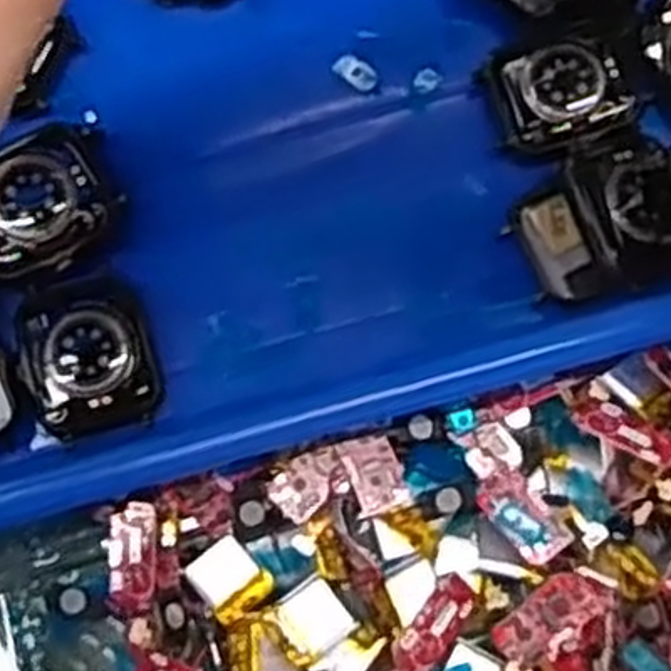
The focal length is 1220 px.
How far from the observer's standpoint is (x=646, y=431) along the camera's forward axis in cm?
33.6

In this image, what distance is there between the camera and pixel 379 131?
0.368 metres

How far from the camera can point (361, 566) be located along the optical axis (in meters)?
0.339

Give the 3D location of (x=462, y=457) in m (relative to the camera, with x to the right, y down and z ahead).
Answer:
(0.036, 0.035, 0.346)

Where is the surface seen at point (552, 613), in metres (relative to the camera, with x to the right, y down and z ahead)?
(0.058, 0.074, 0.321)

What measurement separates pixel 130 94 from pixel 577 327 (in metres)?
0.148

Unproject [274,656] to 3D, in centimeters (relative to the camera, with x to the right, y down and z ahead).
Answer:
(-1.7, 8.9, 33.4)

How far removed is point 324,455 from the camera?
0.339 meters

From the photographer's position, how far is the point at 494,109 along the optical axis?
0.366 metres

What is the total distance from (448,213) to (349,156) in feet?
0.112

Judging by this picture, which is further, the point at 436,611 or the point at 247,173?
the point at 247,173

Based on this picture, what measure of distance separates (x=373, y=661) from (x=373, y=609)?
0.048 feet

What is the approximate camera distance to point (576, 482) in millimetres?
336

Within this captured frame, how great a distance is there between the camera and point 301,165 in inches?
14.42

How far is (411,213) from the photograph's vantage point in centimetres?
36.1

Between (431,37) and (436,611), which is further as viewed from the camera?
(431,37)

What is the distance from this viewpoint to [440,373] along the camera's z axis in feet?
1.140

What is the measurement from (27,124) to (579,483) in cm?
18.7

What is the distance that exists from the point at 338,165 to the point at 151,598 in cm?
13.7

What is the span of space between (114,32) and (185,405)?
0.115m

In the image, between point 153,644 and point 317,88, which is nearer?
point 153,644
